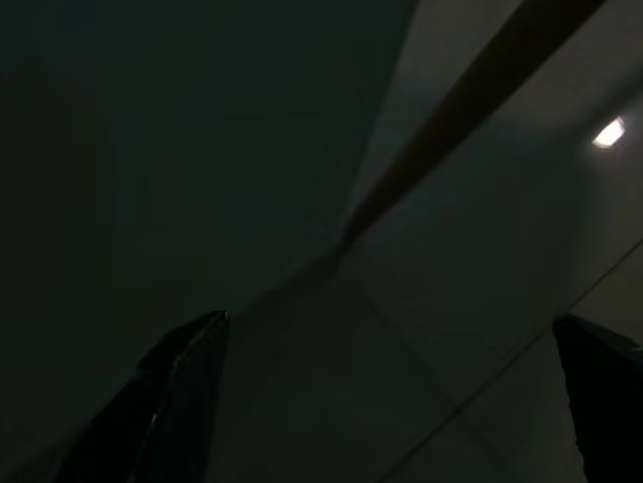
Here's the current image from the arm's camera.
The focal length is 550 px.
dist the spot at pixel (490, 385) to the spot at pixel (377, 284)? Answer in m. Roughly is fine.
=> 0.21 m
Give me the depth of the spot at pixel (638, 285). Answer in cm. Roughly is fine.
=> 79 cm
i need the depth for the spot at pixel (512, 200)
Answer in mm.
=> 828 mm
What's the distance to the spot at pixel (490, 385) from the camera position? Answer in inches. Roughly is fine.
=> 28 in
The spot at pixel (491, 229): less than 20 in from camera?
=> no
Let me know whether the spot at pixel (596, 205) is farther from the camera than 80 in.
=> no
